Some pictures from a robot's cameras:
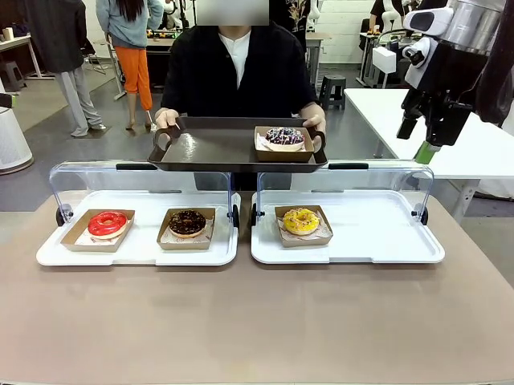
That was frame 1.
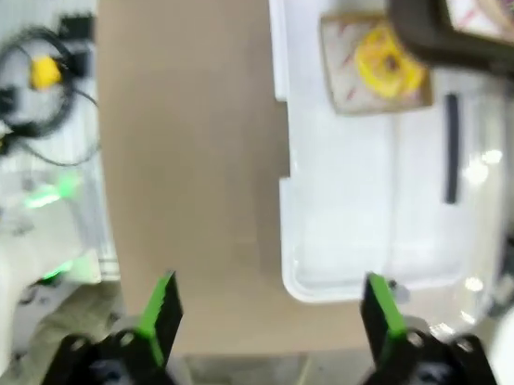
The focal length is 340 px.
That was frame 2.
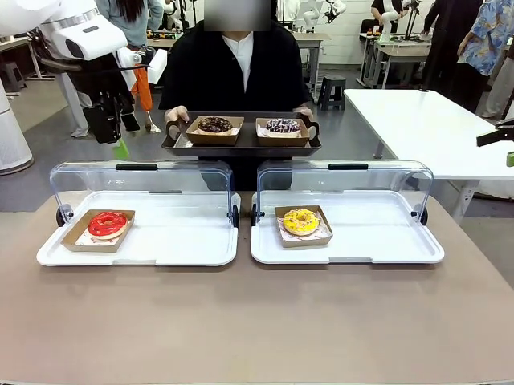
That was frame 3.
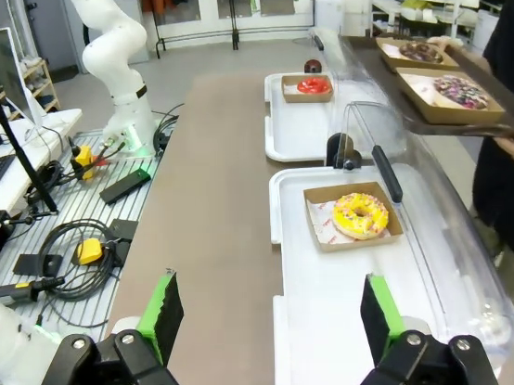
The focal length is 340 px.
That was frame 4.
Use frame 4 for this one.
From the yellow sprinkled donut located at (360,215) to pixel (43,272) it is 28.3 inches.
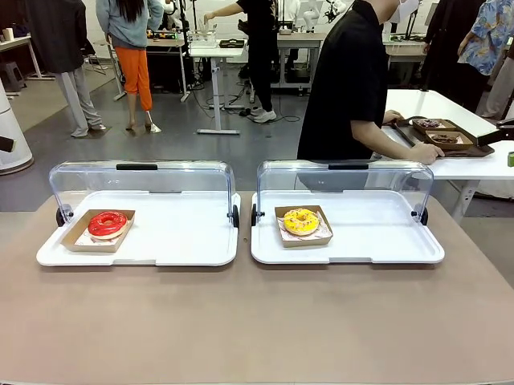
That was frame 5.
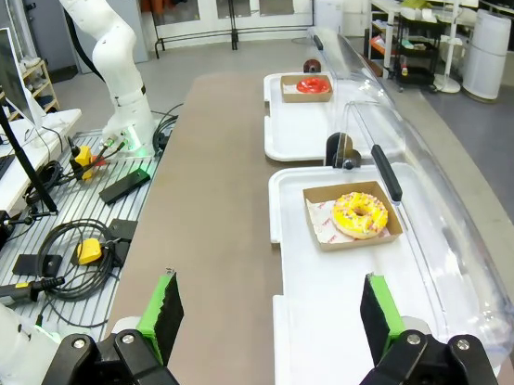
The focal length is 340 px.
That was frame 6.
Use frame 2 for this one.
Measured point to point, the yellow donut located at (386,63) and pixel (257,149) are 8.1 inches apart.
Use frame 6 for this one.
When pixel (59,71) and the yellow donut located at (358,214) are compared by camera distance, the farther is pixel (59,71).
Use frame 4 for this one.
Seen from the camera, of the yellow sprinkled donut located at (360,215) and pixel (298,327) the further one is the yellow sprinkled donut located at (360,215).
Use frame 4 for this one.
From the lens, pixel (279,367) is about 14.7 inches away.
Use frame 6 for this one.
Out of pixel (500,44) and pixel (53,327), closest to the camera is pixel (53,327).
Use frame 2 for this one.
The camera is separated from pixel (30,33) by 19.9 inches.
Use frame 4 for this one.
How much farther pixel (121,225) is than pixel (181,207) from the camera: 6.1 inches.
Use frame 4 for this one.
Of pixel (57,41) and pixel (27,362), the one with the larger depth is pixel (57,41).
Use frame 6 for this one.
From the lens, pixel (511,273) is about 53.9 inches away.
